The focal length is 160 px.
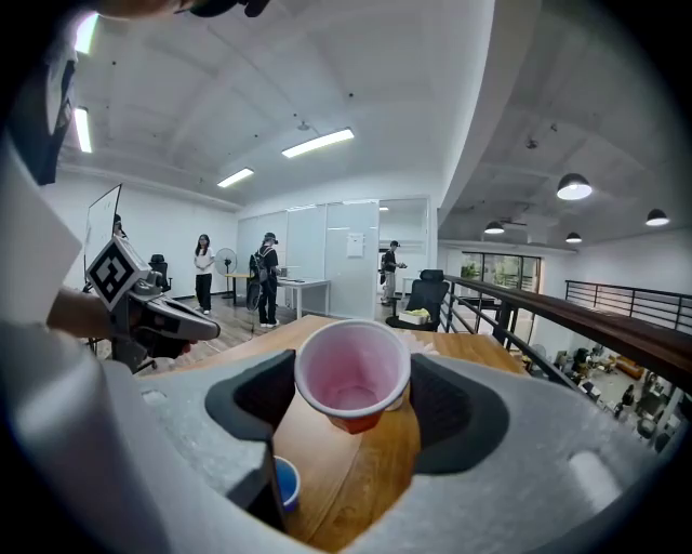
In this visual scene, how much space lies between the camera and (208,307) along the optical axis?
9.389ft

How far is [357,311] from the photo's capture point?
3.17 m

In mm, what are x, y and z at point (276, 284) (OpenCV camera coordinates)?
(-1227, 202, 2568)

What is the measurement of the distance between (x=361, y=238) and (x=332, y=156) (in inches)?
76.89

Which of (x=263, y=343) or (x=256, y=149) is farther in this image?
(x=256, y=149)

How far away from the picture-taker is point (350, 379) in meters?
0.11

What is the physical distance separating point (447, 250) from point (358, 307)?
4.06 metres

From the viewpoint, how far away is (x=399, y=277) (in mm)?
4655

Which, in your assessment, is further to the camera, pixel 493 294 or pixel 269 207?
pixel 269 207

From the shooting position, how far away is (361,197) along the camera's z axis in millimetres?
3101

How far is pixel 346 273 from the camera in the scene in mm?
3243

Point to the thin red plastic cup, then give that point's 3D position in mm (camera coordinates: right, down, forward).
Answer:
(353, 373), at (2, 79, 114)

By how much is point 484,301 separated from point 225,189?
9.07 m

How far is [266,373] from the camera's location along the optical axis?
6.3 centimetres

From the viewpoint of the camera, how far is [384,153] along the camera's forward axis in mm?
2847

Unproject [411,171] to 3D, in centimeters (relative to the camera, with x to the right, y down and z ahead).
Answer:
(117.4, -192.4, 273.2)

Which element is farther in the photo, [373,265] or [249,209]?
[249,209]

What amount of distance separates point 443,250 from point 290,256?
16.161 ft
